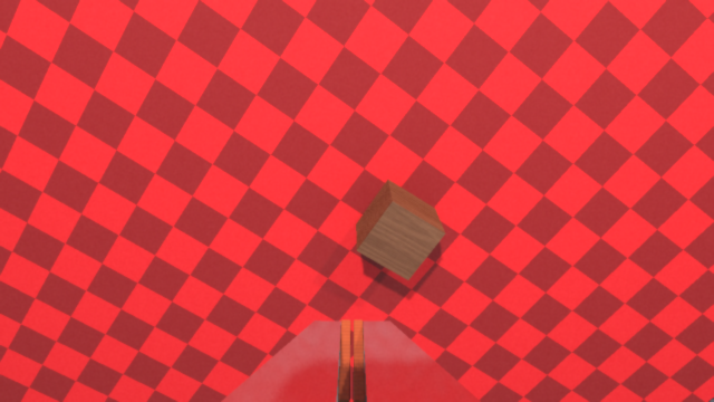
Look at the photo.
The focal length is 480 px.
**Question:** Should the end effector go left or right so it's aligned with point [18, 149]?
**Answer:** left

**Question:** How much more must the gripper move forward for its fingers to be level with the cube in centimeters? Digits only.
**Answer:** 20

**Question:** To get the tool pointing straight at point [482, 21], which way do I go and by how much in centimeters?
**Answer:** 8 to the right; 6 up

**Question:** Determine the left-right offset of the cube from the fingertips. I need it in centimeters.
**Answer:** 3 to the right

